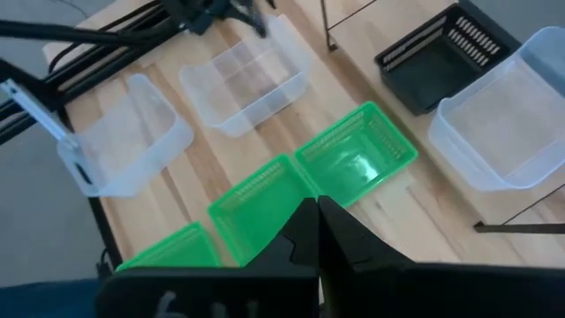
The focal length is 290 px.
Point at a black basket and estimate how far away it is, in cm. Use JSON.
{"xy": [436, 61], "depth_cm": 45.9}
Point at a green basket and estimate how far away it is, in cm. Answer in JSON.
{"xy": [359, 151], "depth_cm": 48.4}
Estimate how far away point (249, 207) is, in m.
0.49
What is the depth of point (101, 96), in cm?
61.2
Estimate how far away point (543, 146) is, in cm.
40.0
